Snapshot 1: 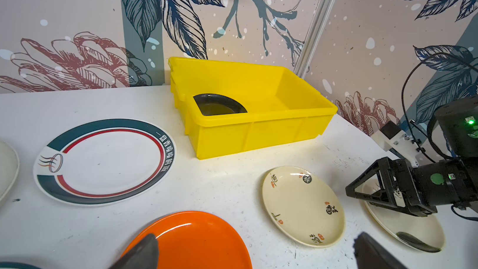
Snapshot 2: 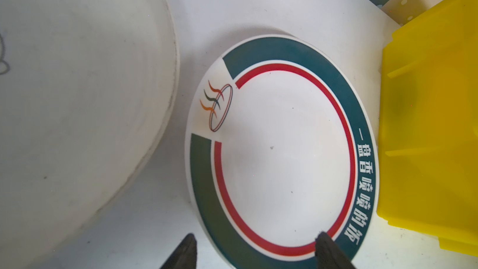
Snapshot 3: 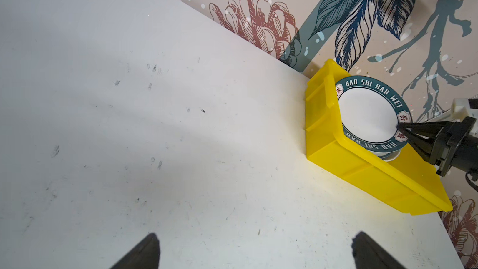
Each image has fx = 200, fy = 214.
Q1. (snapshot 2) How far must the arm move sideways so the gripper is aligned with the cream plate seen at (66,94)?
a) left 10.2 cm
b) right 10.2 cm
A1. a)

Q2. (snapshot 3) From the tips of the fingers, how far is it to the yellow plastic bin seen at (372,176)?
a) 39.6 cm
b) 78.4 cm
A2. a)

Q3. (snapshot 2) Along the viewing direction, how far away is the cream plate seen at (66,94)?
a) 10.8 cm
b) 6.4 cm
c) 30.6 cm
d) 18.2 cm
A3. a)

